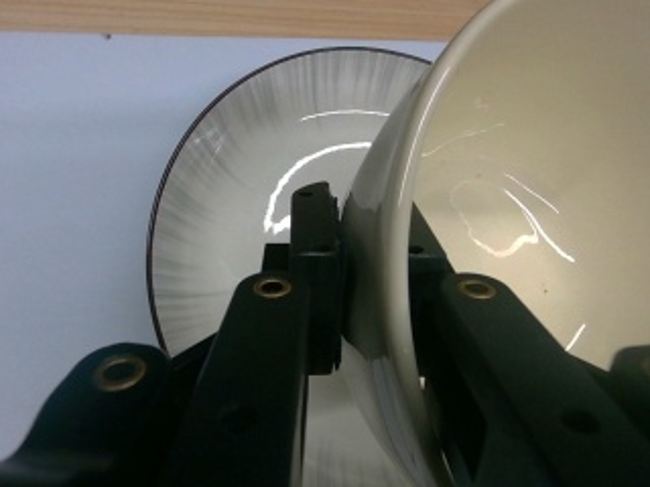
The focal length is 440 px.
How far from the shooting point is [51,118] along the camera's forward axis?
0.18 meters

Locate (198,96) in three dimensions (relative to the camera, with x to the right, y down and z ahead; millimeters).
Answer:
(-57, -66, 197)

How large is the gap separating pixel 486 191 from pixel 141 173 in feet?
0.44

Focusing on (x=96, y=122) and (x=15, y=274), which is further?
(x=96, y=122)

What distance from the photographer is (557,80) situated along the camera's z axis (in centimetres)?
11.3

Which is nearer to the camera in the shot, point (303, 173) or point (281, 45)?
point (303, 173)

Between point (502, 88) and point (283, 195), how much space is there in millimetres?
96

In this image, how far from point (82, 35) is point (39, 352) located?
13.6 centimetres

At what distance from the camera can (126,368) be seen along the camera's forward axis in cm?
5.9

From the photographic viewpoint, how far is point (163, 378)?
2.25 inches

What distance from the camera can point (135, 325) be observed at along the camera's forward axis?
16.2cm

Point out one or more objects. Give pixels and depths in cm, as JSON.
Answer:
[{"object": "saucer", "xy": [232, 191], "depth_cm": 17.4}, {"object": "bowl wall", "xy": [537, 173], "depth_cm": 13.2}]

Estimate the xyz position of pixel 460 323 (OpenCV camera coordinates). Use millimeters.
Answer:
(19, 12, 63)

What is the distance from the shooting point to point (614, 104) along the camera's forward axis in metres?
0.11

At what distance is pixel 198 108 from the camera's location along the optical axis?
0.20 meters

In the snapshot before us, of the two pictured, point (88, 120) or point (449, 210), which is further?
point (88, 120)

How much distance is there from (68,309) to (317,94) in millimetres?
129

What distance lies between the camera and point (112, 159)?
0.584ft
